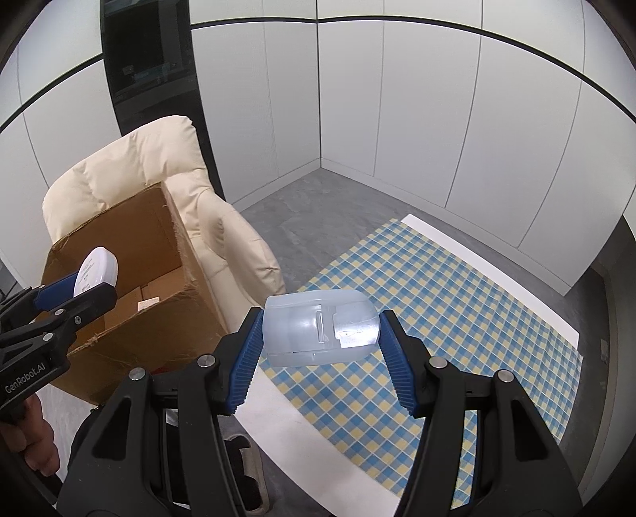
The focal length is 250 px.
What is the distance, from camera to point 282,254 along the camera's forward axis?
3.644 feet

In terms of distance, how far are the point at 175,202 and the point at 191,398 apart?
2.027 ft

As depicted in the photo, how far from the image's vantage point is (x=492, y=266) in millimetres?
437

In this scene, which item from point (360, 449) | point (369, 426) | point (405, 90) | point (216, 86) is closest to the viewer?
point (360, 449)

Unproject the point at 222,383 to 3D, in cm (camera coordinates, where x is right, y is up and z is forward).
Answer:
(-3.1, -4.2, 6.5)

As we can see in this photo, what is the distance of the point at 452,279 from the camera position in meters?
0.420

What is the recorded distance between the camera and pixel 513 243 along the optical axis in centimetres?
96.9

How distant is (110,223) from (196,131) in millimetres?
746

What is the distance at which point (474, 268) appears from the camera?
0.435 metres

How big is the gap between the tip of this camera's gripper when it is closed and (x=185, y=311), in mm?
183

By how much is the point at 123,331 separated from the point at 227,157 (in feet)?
3.558

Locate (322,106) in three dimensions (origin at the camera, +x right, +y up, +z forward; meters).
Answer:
(0.020, 0.898, 1.335)

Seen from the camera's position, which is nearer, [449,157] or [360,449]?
[360,449]

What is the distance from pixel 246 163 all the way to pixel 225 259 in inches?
34.31

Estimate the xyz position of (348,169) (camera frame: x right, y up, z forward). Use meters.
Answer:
(0.185, 0.524, 1.516)

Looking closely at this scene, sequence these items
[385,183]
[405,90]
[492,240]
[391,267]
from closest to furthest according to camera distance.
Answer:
[391,267] < [405,90] < [492,240] < [385,183]

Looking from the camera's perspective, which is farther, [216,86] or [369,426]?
[216,86]

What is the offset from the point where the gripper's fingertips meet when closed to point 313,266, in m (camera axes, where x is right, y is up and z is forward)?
(-0.026, -0.032, 0.927)

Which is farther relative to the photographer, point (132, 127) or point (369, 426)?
point (132, 127)

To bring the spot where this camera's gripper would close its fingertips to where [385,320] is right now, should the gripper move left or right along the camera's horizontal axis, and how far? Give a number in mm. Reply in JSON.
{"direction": "right", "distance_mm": 29}

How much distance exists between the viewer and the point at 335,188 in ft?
4.832

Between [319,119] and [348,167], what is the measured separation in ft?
1.228

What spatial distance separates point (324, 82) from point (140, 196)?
4.241 feet

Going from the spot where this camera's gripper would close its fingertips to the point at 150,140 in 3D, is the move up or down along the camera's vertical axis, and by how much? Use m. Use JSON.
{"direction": "up", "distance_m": 0.323}

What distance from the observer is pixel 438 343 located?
33.6 cm

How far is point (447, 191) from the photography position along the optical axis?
3.674ft

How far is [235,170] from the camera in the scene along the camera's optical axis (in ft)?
3.834
